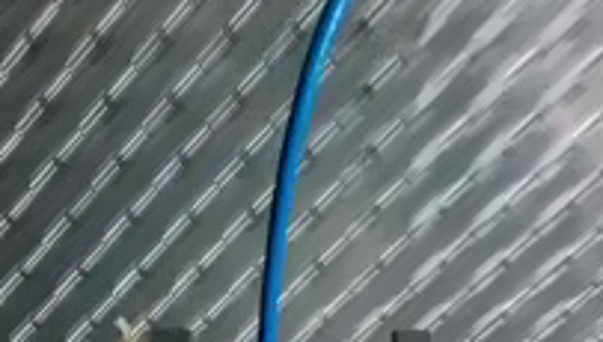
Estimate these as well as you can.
3D distance between the surface at (x=66, y=242) and the surface at (x=458, y=284) (centimeters) = 13.1
lens-to-surface at (x=458, y=284) distance (centimeters) = 29.4
the surface at (x=87, y=242) camera depth (centimeters) = 29.3
